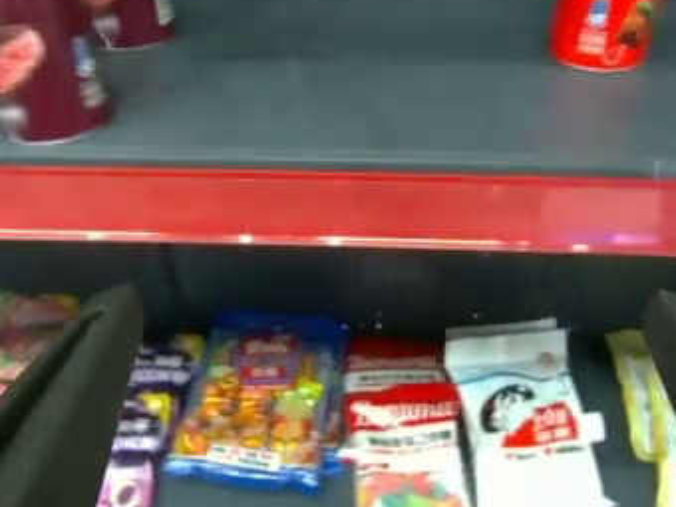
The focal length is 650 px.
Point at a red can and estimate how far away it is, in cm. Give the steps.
Position in the image: (585, 38)
Opposite edges: (555, 20), (653, 20)
Span in pixels = 653 - 555 = 98 px
Physical span ~ 6.1 cm
Depth = focal length * physical span / span in pixels = 650 * 6.1 / 98 = 40.5 cm
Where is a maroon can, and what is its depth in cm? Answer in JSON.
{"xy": [20, 12], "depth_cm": 32.0}
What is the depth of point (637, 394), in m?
0.737
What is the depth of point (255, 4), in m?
0.541
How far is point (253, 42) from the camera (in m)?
0.479
